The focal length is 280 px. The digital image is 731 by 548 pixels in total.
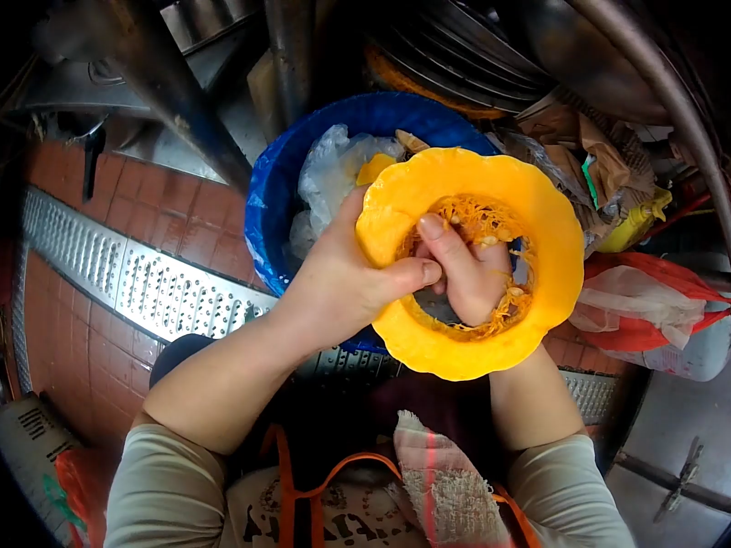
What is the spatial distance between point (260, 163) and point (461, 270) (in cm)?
23.1

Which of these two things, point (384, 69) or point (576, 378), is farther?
point (576, 378)

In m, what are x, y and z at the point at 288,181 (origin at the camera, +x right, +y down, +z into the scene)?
(-0.088, -0.103, 0.298)

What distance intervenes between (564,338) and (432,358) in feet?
2.544

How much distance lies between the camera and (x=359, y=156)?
1.054ft

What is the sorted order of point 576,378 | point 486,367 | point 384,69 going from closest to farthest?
point 486,367 < point 384,69 < point 576,378

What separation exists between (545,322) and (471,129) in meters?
0.254

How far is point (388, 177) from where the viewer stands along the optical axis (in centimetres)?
17.0

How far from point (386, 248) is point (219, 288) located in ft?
1.768

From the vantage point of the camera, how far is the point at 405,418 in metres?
0.229

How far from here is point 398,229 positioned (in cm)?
17.8

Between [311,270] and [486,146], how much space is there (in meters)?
0.269

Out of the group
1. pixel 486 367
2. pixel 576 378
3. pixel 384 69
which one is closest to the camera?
pixel 486 367

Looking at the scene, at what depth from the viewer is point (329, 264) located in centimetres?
17.1

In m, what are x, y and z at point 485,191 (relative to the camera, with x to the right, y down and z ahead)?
(0.071, -0.050, 0.154)

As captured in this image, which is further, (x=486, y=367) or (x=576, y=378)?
(x=576, y=378)

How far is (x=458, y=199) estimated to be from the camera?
6.68 inches

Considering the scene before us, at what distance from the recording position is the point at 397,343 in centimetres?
19.2

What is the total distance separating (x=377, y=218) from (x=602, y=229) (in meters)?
0.384

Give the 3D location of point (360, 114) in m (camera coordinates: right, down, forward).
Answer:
(-0.010, -0.199, 0.311)

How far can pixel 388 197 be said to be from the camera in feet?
0.569

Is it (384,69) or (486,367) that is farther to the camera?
(384,69)

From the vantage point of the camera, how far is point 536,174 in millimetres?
137
